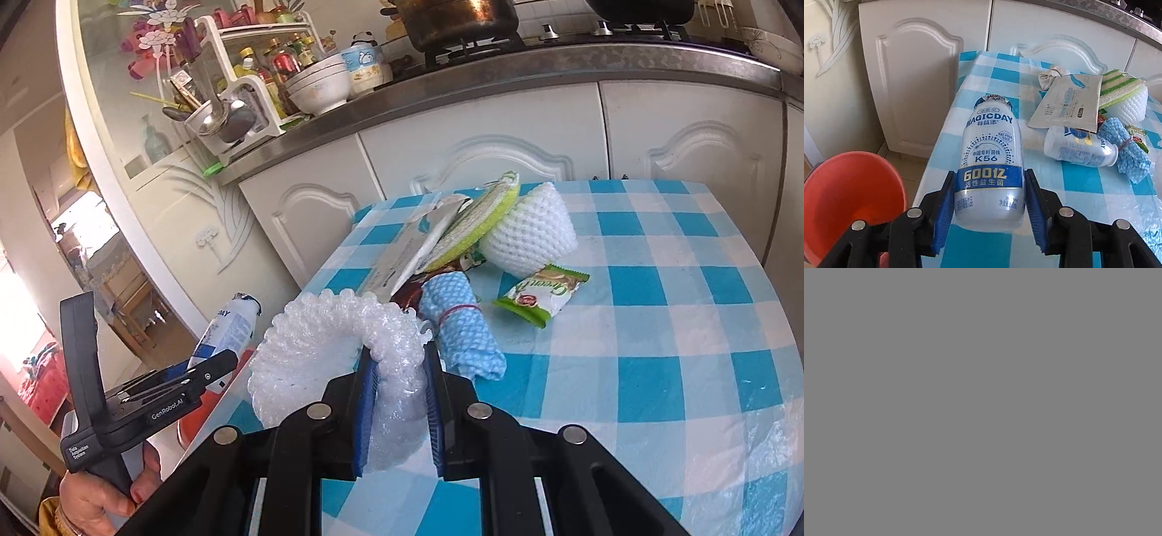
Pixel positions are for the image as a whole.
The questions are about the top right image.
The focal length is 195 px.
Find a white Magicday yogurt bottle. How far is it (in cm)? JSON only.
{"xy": [989, 158], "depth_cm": 10.5}
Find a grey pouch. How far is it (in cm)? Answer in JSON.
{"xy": [1070, 103], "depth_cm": 26.8}
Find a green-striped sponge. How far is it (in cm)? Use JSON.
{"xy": [1121, 85], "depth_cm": 26.1}
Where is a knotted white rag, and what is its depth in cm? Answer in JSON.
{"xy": [1049, 76], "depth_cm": 34.6}
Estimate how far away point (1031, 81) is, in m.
0.387
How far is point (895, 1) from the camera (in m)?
0.399
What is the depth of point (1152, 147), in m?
0.284
